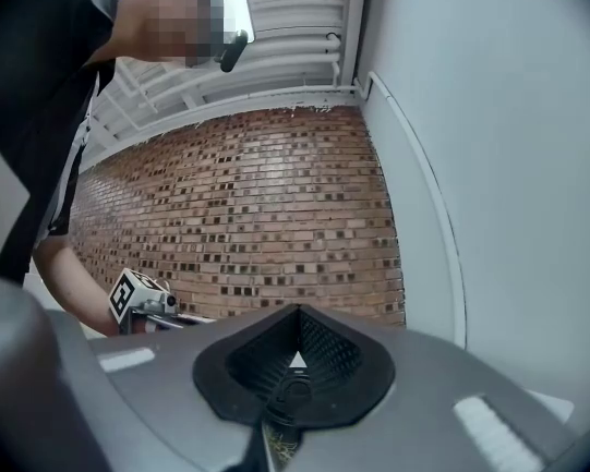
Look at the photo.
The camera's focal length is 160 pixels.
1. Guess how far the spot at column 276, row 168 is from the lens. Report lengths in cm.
102.1cm
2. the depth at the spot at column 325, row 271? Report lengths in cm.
84.2cm
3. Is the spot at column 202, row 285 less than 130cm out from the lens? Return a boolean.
true
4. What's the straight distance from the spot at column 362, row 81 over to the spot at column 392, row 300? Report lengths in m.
1.576m
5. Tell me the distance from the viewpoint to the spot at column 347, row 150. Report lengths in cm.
100.8cm
